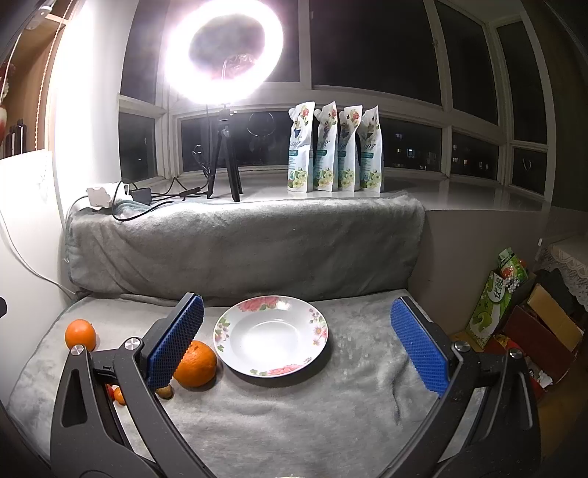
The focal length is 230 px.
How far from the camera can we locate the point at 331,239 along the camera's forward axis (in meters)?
0.404

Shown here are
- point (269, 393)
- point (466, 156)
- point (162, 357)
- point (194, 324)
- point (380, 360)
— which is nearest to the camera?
point (162, 357)

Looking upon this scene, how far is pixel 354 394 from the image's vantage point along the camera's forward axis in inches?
9.23

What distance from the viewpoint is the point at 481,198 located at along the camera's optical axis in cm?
57.3

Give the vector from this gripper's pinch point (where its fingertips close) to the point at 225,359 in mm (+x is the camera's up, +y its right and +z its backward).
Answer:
(-142, -100, -140)

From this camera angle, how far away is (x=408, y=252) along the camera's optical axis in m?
0.422

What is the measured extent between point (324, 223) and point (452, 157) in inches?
51.94

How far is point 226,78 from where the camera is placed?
15.22 inches

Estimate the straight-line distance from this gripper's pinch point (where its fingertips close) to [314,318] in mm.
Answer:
257

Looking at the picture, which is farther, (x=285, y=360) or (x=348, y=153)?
(x=348, y=153)

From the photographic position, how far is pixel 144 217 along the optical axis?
0.367m

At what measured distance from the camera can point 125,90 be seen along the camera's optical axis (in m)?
0.586

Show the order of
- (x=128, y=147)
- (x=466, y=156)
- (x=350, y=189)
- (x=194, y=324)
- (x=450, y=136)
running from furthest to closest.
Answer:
(x=466, y=156), (x=450, y=136), (x=128, y=147), (x=350, y=189), (x=194, y=324)

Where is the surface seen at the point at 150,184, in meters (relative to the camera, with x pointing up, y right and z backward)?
(0.220, -0.665, -0.865)

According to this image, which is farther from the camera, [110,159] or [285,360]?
[110,159]

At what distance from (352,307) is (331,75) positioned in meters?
1.111

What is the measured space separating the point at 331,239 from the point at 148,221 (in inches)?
13.64

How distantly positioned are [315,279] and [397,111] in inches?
43.03

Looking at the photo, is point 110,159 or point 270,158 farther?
point 270,158

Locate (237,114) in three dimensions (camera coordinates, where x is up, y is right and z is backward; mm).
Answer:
(603, -296, -1028)

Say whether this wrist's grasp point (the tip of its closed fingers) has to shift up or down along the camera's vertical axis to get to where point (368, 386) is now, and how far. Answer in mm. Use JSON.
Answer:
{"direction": "down", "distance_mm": 173}

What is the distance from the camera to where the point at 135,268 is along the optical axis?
37.7 centimetres

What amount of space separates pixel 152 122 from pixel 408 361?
1313 mm

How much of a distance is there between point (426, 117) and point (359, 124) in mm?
885

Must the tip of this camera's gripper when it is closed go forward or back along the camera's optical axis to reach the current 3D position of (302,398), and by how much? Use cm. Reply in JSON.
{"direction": "forward", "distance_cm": 10.7}

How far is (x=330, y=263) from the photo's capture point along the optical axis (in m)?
0.419

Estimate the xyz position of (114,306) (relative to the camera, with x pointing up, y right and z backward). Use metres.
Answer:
(-0.171, -0.417, -0.377)
